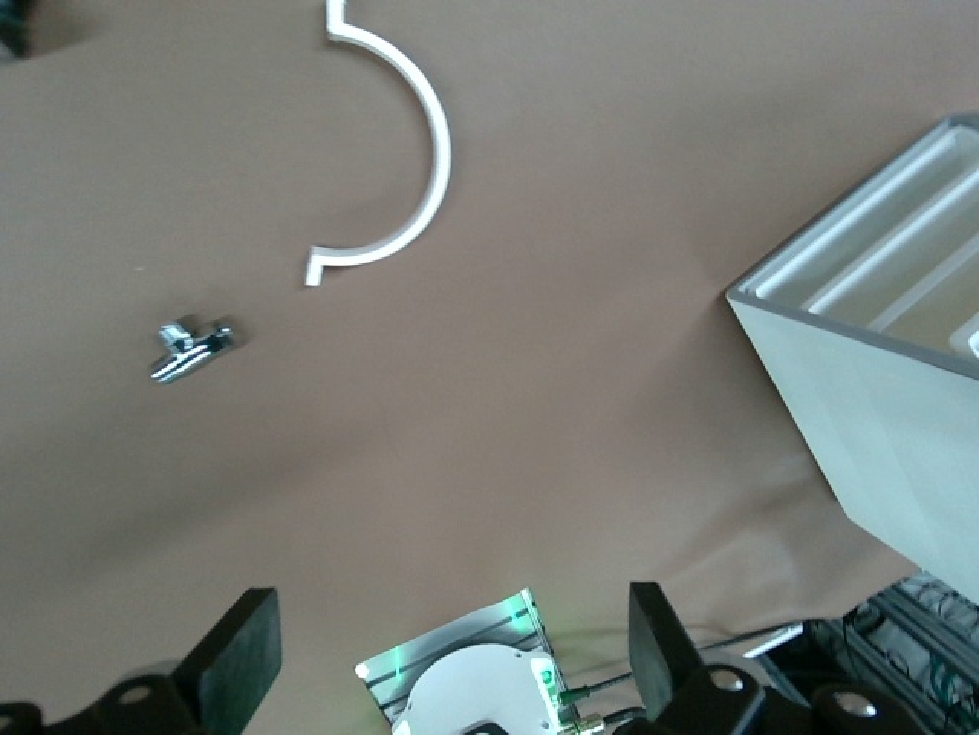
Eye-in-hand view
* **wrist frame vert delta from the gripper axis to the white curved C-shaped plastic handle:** Up 26.9 cm.
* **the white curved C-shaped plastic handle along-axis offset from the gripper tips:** 25.6 cm.
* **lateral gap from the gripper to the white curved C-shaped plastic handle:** Left 9.0 cm.
